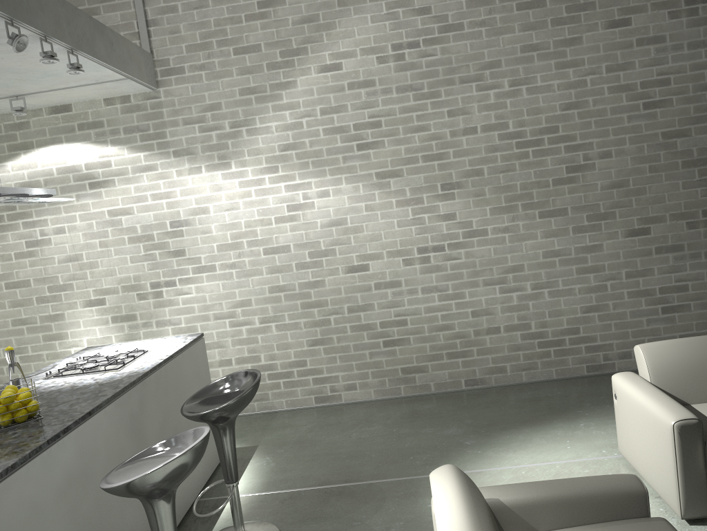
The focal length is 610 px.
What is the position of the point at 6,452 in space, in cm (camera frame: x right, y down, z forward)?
(-135, 73, 238)

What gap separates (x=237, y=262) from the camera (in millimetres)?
5485

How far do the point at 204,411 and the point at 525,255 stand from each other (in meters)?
3.29

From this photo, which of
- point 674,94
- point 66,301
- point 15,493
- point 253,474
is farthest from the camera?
point 66,301

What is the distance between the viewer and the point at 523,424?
177 inches

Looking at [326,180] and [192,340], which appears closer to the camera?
[192,340]

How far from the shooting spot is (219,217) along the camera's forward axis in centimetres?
546

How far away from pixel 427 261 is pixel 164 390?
259 centimetres

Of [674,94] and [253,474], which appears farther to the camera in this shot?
[674,94]

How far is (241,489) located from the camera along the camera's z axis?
4053mm

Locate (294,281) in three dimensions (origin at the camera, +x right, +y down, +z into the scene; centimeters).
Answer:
(-53, 15, 547)

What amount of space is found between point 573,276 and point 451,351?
4.09 feet

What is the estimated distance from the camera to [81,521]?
2640 millimetres

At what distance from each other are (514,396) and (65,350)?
4067 mm

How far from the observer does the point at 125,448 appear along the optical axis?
10.2 ft

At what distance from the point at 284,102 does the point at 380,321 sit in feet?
6.85

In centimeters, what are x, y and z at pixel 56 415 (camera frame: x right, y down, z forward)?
(-137, 69, 282)

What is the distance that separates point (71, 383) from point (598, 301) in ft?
13.7

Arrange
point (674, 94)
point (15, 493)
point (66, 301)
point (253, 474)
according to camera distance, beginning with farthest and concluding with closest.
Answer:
point (66, 301) > point (674, 94) > point (253, 474) > point (15, 493)

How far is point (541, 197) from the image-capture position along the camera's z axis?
5273 millimetres

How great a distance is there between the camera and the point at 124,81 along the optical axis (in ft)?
16.3

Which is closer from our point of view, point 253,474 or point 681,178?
point 253,474

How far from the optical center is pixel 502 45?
16.9 feet
